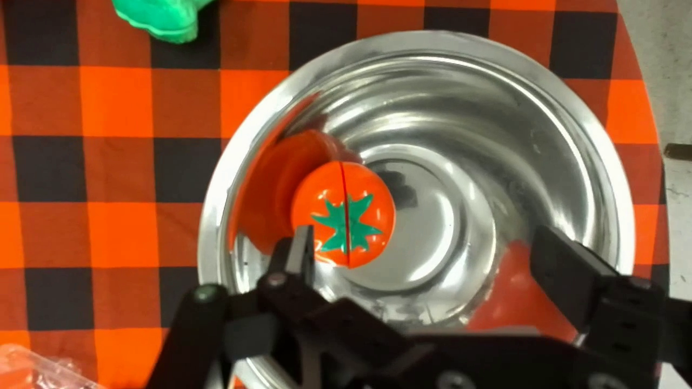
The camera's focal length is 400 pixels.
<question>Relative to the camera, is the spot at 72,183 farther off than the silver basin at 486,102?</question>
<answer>yes</answer>
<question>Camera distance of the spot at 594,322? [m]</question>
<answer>Maybe 0.09 m.</answer>
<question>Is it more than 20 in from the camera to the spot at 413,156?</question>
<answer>no</answer>
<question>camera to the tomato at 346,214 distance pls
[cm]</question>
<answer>Depth: 21 cm.</answer>
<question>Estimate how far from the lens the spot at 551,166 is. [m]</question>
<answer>About 0.19 m.</answer>
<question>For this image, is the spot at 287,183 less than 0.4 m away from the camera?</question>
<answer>yes</answer>
